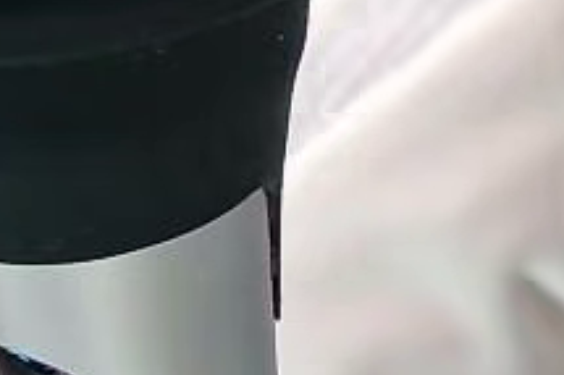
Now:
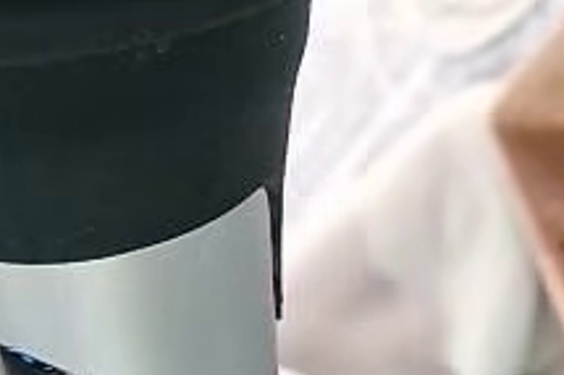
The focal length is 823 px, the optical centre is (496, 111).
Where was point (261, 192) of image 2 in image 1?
on the gripper
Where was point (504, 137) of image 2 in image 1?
out of view
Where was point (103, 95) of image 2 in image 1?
on the gripper
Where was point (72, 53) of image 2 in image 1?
on the gripper
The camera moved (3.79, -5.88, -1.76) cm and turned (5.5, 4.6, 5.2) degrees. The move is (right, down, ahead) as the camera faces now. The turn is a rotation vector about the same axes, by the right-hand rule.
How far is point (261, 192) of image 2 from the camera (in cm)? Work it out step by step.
In image 1: it moves with the camera, so can't triangulate
Depth by eye ≈ 7.3 cm
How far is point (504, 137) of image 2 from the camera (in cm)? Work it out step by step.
In image 1: out of view, so can't triangulate
Depth by eye ≈ 48.2 cm
